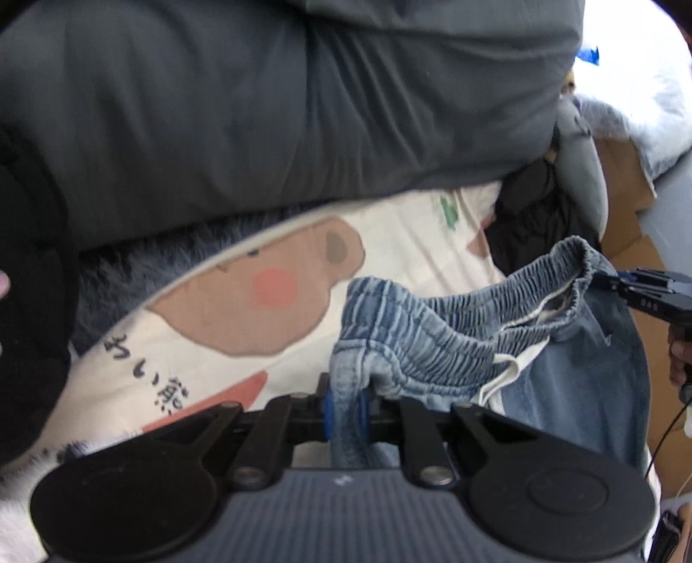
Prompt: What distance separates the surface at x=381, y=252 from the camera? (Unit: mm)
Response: Close to 321 millimetres.

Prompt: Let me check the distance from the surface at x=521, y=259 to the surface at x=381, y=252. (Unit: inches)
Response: I'd say 7.9 inches.

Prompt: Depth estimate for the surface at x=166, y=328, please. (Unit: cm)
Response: 19.3 centimetres, roughly.

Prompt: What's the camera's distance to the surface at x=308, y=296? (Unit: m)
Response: Close to 0.267 metres.

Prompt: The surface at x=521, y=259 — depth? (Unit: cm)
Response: 37.1 centimetres, roughly.

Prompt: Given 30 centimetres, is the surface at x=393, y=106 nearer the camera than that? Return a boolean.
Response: True

